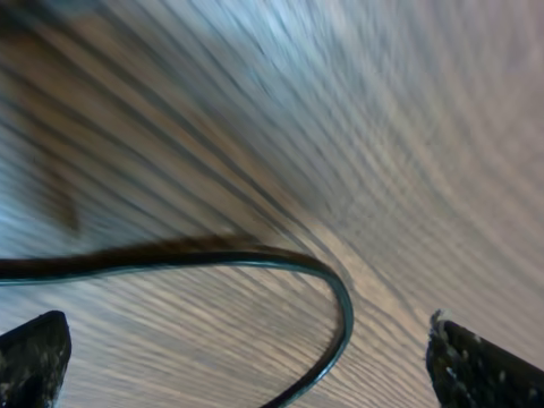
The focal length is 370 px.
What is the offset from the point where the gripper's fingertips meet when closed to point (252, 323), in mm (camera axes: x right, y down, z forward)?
(-3, 16, 58)

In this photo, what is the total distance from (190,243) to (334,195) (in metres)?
0.053

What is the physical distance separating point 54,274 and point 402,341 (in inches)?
6.98

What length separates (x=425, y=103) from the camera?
0.410 feet

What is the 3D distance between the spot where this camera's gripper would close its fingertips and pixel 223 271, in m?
0.041

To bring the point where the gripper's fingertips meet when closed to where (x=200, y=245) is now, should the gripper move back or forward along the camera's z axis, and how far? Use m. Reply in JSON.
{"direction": "forward", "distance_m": 0.028}

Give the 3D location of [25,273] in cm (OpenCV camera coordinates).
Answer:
(-7.3, 2.1, 10.5)

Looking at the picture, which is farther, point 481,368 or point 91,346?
point 91,346

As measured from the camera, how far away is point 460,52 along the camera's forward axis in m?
0.119

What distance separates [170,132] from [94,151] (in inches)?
0.81

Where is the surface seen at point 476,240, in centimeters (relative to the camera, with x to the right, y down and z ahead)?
(9.7, 1.7, 17.8)

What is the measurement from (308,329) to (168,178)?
101mm

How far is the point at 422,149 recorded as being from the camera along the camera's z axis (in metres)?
0.135

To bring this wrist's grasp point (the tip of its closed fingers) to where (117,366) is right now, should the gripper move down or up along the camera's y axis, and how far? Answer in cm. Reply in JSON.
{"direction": "down", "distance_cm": 2.9}

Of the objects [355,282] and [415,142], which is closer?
[415,142]

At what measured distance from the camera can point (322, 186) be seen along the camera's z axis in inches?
5.04

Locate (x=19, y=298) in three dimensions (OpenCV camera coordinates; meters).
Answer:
(-0.078, 0.029, 0.109)

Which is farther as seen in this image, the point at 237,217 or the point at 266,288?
the point at 266,288

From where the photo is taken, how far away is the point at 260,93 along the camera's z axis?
4.05 inches

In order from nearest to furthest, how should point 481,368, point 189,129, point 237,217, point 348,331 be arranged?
point 481,368
point 189,129
point 237,217
point 348,331

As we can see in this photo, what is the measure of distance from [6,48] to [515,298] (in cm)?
26.6

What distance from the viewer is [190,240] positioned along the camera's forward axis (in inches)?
4.75

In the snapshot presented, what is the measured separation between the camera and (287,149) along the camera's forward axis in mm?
115

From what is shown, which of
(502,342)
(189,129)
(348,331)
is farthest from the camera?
(502,342)

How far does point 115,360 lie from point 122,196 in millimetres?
73

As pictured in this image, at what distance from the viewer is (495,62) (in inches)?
4.98

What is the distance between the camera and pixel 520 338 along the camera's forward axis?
0.854 feet
